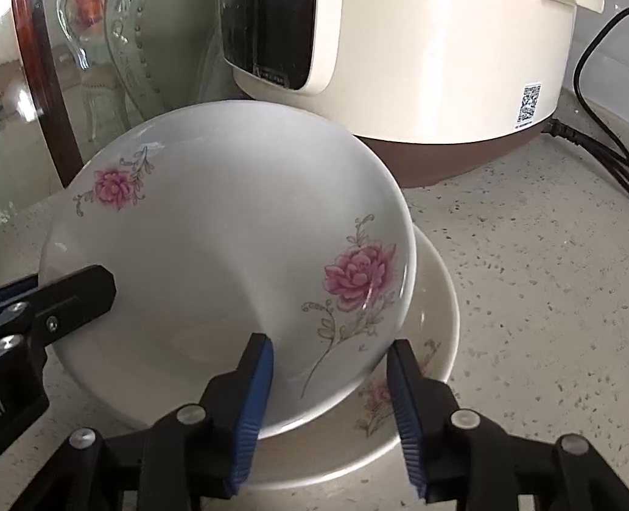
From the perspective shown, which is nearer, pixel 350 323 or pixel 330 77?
pixel 350 323

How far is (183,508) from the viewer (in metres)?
0.05

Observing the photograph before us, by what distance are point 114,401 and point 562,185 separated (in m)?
0.31

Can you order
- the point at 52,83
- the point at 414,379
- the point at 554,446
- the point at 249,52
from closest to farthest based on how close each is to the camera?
the point at 554,446 → the point at 414,379 → the point at 249,52 → the point at 52,83

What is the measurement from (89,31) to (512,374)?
72.1 centimetres

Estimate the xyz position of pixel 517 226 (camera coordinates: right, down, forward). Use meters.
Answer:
(0.125, -0.018, 0.208)

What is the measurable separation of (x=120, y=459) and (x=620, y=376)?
204 mm

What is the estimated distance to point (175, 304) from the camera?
0.521 feet

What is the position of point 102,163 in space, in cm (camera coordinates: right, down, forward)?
(-10.0, -4.3, 15.3)

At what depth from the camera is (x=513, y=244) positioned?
197 millimetres

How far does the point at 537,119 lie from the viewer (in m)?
0.21

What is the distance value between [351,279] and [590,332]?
129 mm

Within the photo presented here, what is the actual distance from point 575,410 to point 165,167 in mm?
218

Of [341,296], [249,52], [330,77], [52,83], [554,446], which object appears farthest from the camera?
[52,83]

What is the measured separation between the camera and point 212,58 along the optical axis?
0.54 metres

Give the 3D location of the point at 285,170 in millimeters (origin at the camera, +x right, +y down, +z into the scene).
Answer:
(-13, -39, 171)

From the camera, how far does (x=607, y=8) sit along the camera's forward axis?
0.749 ft

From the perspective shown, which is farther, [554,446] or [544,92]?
[544,92]

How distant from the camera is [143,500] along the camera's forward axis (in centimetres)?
5.2

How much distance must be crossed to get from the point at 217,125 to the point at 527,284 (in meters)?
0.18

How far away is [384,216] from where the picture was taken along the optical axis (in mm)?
145

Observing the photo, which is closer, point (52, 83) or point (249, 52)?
point (249, 52)

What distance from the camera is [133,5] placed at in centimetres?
46.9
